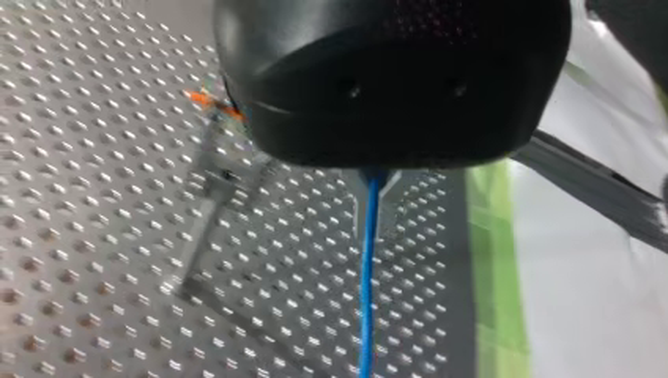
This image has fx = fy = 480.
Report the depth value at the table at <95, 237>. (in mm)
294 millimeters from the camera.
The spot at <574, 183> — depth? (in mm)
It's roughly 572 millimeters from the lens.
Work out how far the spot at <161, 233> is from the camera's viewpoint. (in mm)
The depth is 313 millimeters.
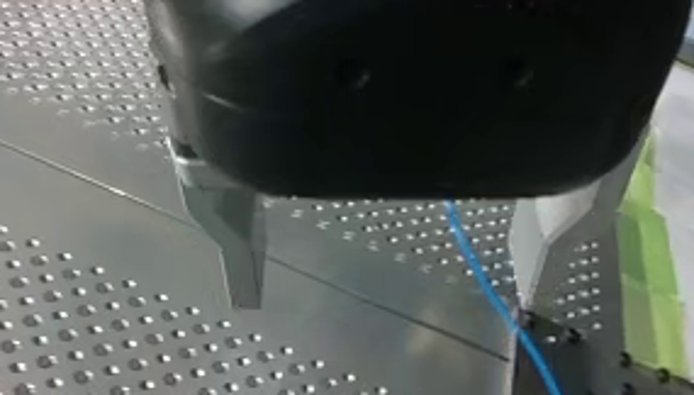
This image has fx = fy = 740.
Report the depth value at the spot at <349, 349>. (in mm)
446 millimeters from the camera.
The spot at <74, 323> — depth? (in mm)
It's roughly 397 millimeters from the lens.
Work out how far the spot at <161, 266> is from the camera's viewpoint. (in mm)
The depth is 449 millimeters.
